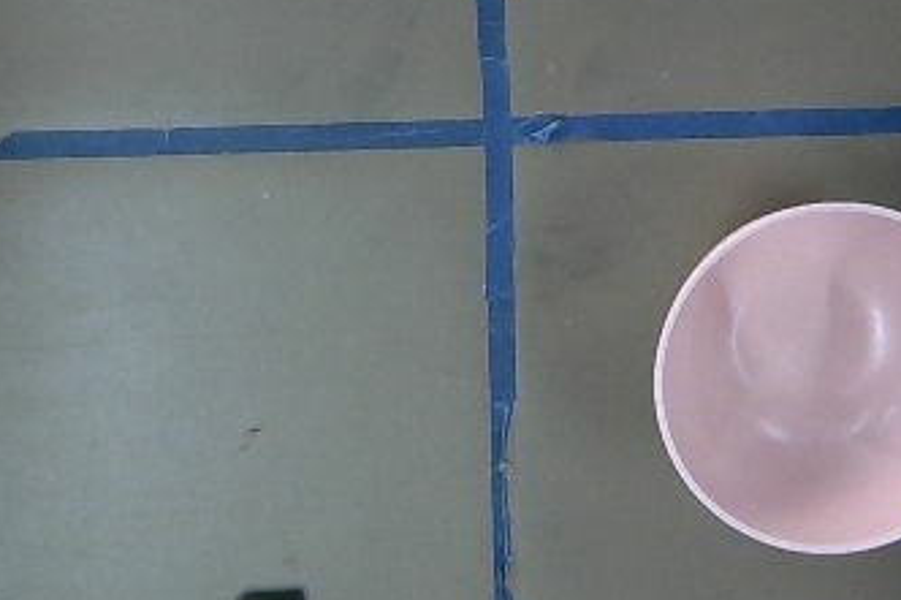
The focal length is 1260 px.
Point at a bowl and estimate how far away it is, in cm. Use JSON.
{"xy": [831, 373], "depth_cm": 46.8}
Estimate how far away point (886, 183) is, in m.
0.461
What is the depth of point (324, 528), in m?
0.471
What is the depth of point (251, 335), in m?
0.459
